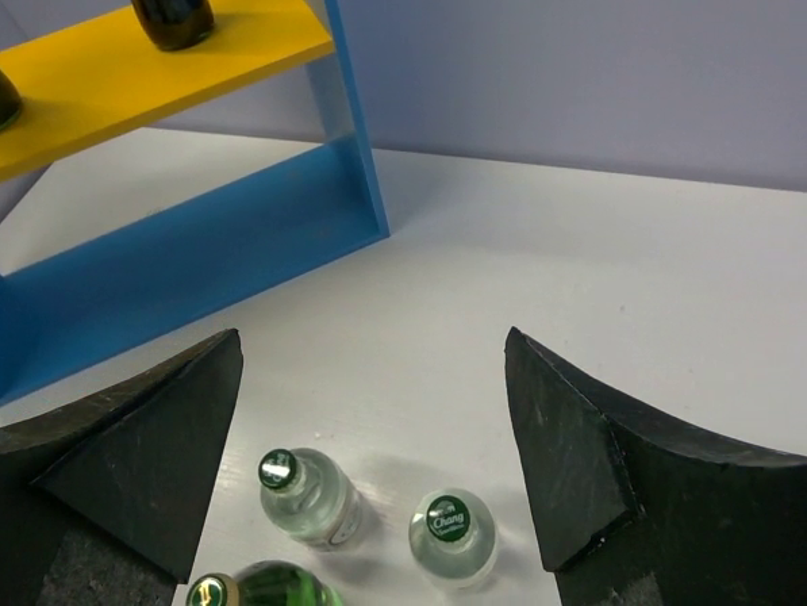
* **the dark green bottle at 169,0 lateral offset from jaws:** 18.6 cm left
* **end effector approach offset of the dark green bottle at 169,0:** 38.8 cm
